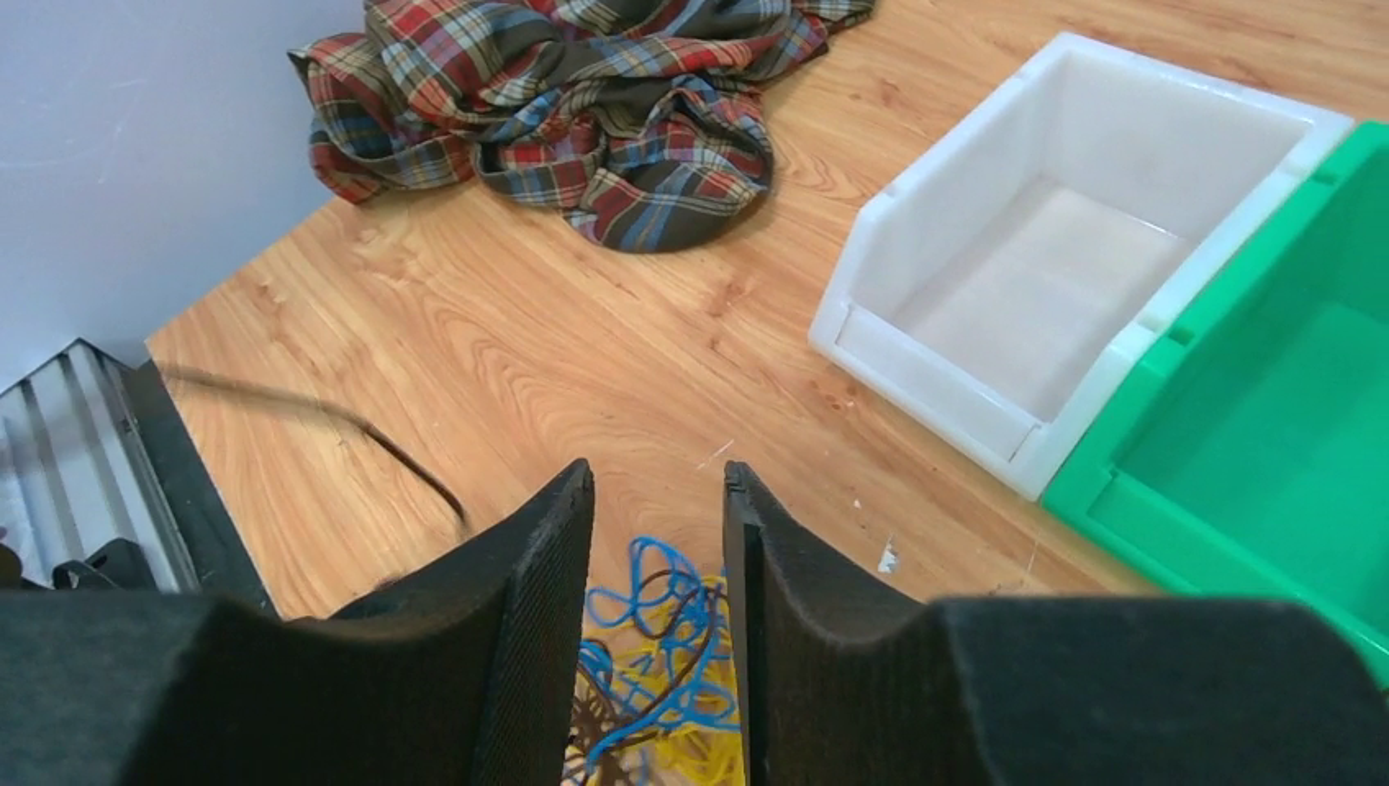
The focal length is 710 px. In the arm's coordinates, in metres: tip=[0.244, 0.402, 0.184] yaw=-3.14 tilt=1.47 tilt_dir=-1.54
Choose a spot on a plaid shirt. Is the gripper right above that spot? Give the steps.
Plaid shirt: pixel (575, 99)
Spot straight below the gripper: (771, 666)
Offset right in the picture ≈ -0.089 m
Offset up in the picture ≈ 0.312 m
Picture right, in the arm's axes = (cos(yaw), sin(yaw)) = (cos(-3.14), sin(-3.14)) = (-1.000, -0.002)
Picture up, in the arm's axes = (-sin(yaw), cos(yaw)) = (0.002, -1.000)
Move = offset right × picture right + offset up × picture up = -0.089 × (-1.000, -0.002) + 0.312 × (0.002, -1.000) = (0.090, -0.312) m
Target = tip + move = (0.244, 0.402) + (0.090, -0.312) = (0.334, 0.090) m
Length of the move = √(0.090² + (-0.312)²) = 0.325 m
Lined up (within 0.02 m)? 0.325 ≥ 0.02, so no
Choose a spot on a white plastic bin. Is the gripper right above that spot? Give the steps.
White plastic bin: pixel (1034, 249)
Spot straight below the gripper: (771, 666)
Offset right in the picture ≈ 0.148 m
Offset up in the picture ≈ 0.193 m
Picture right, in the arm's axes = (cos(yaw), sin(yaw)) = (cos(-3.14), sin(-3.14)) = (-1.000, -0.002)
Picture up, in the arm's axes = (-sin(yaw), cos(yaw)) = (0.002, -1.000)
Move = offset right × picture right + offset up × picture up = 0.148 × (-1.000, -0.002) + 0.193 × (0.002, -1.000) = (-0.148, -0.193) m
Target = tip + move = (0.244, 0.402) + (-0.148, -0.193) = (0.096, 0.209) m
Length of the move = √((-0.148)² + (-0.193)²) = 0.243 m
Lined up (within 0.02 m)? 0.243 ≥ 0.02, so no
